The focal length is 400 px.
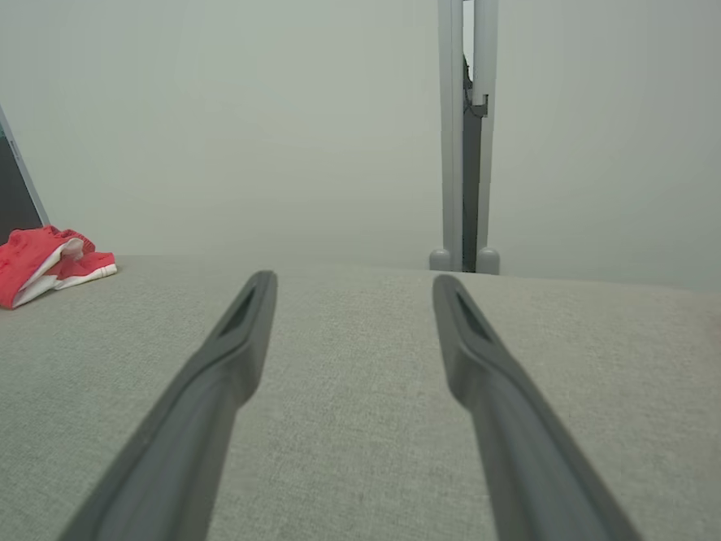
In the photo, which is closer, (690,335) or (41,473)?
(41,473)

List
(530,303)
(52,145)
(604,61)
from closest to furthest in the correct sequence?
(530,303) < (604,61) < (52,145)

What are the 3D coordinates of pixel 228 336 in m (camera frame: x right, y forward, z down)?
(-0.028, 0.084, 0.014)

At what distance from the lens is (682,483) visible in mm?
173

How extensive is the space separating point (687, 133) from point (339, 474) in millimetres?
651

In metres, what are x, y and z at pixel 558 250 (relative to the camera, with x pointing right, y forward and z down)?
(0.337, 0.669, -0.034)

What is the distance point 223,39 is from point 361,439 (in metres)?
0.723

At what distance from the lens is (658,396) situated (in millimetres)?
223

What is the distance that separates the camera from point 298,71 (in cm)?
67.6

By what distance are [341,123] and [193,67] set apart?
29.9cm

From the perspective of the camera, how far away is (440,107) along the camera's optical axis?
2.071ft

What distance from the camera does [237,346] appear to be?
8.0cm

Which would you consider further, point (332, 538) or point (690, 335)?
point (690, 335)

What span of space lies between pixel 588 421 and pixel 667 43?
556 mm

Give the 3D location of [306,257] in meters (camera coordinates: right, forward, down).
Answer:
(-0.113, 0.826, -0.029)

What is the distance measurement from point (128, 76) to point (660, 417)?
958 millimetres

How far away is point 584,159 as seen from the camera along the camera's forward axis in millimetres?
599

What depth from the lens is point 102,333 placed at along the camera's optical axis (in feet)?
1.162

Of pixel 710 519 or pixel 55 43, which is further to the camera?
pixel 55 43

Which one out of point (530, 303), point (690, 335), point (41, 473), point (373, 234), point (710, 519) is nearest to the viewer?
point (710, 519)

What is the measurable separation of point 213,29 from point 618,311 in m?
0.743

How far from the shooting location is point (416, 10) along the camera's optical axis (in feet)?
1.926

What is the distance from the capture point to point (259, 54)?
2.246 feet
